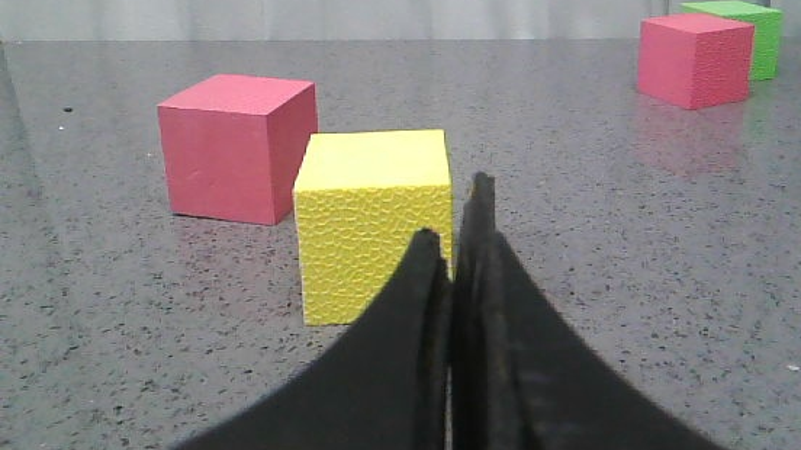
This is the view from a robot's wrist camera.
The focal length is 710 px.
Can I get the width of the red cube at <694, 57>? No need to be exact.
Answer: 8 cm
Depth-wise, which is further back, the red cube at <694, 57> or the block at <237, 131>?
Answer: the red cube
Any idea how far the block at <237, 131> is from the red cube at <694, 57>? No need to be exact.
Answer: 33 cm
